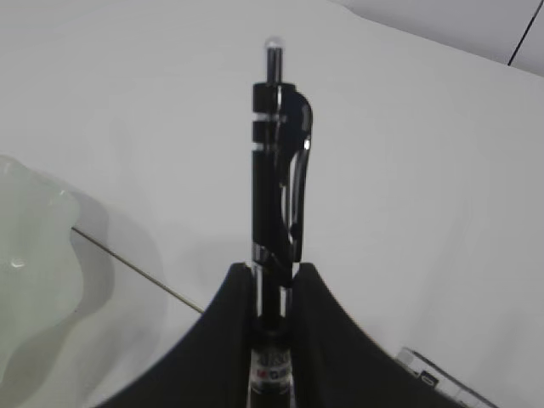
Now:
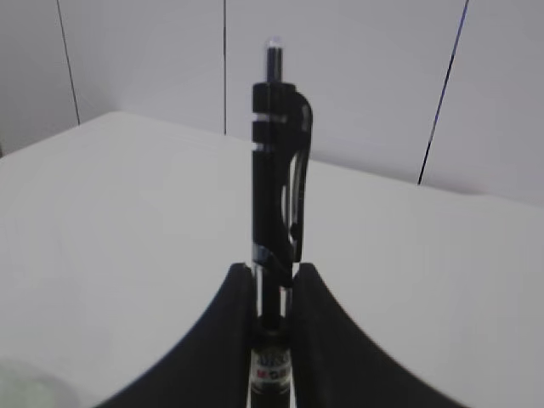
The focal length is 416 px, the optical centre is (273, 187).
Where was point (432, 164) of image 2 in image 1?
[530, 41]
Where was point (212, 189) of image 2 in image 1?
[264, 40]
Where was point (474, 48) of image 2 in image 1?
out of view
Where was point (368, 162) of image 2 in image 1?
[451, 32]
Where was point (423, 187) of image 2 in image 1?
[515, 70]
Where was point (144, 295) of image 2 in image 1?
[180, 135]
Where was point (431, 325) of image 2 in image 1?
[498, 212]
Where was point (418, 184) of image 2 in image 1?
[508, 66]
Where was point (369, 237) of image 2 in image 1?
[439, 113]
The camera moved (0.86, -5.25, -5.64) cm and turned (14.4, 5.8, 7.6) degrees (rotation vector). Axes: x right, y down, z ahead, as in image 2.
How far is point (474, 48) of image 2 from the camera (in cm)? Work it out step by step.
Same point in image 1: out of view, so can't triangulate
Depth by eye ≈ 64.2 cm
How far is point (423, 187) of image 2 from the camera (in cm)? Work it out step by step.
Same point in image 1: (515, 70)
Lens distortion: small
Without the rotation = (515, 70) rotated by (-14.4, -5.8, -7.6) degrees = (443, 155)
Shift in y = 155 - 187 = -32 px
Pixels from centre = 155 - 187 = -32 px
Depth = (focal length * move down - pixels from centre * move ahead) / shift = (416 * (-5.25) - (-32) * (-5.64)) / (-32) = (-2184 - 180.48) / (-32) = -2364.48 / (-32) = 73.9 cm
